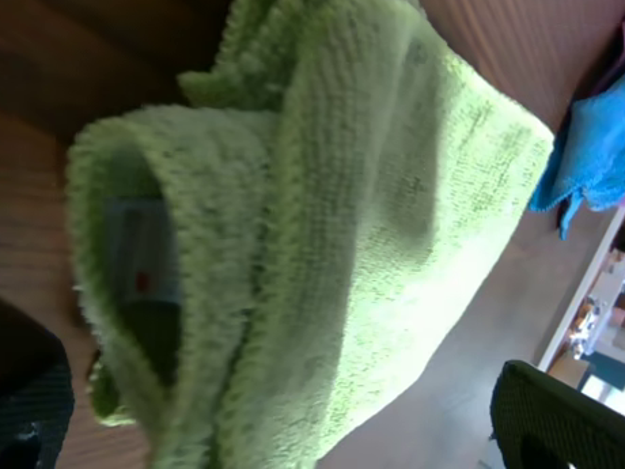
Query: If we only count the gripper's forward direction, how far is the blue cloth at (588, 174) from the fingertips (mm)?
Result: 225 mm.
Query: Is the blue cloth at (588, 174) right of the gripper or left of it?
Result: Right.
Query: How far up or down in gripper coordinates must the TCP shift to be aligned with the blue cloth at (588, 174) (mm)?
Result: Down: 32 mm.
